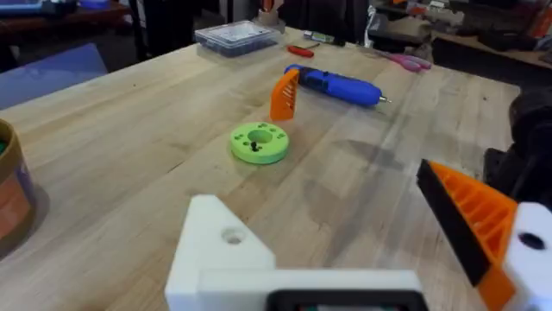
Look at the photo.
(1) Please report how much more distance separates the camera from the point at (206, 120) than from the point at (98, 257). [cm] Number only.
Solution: 22.1
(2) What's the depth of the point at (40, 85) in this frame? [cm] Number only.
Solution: 132.1
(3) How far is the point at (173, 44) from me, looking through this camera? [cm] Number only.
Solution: 251.9
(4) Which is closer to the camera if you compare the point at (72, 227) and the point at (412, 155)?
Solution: point at (72, 227)
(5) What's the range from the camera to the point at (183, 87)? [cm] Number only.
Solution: 62.4
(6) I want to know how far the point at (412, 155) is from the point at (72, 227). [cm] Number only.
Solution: 48.0
